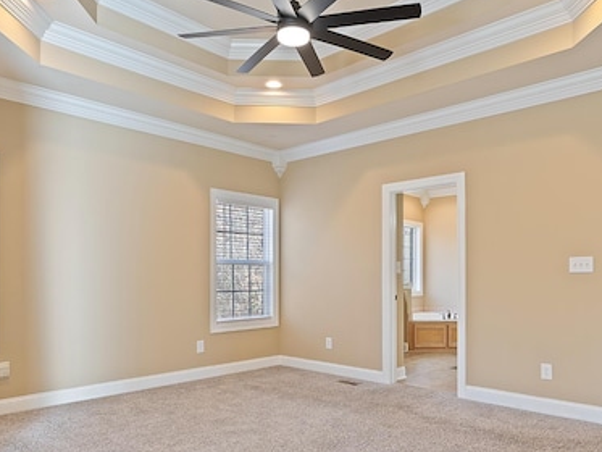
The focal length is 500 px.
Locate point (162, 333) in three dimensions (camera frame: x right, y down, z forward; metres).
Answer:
(-1.42, 1.11, 5.13)

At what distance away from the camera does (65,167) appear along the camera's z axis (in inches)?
182

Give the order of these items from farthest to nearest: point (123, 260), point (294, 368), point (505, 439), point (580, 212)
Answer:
1. point (294, 368)
2. point (123, 260)
3. point (580, 212)
4. point (505, 439)

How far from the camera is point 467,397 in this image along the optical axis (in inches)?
176

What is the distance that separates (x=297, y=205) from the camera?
6.25 meters

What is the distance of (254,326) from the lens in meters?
5.98

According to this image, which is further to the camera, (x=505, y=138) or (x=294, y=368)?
(x=294, y=368)

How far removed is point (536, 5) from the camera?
363 centimetres

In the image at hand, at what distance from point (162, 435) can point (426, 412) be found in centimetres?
212

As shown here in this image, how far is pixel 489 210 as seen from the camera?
180 inches

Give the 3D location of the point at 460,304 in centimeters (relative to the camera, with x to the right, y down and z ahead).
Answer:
(150, 74, 464)

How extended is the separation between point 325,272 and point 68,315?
2.74m

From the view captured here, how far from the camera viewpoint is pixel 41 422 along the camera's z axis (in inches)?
151

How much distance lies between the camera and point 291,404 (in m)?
4.35

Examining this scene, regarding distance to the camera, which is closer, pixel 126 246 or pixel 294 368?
pixel 126 246

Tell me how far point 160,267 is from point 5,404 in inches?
71.0

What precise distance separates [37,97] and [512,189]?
4169mm

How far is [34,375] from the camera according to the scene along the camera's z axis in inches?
168

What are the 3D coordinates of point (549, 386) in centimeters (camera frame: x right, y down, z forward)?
(207, 134, 402)

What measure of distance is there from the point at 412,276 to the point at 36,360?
20.9ft

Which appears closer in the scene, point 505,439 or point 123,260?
point 505,439

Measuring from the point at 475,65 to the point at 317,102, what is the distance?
5.44 ft

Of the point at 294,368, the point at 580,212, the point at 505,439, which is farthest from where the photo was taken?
the point at 294,368
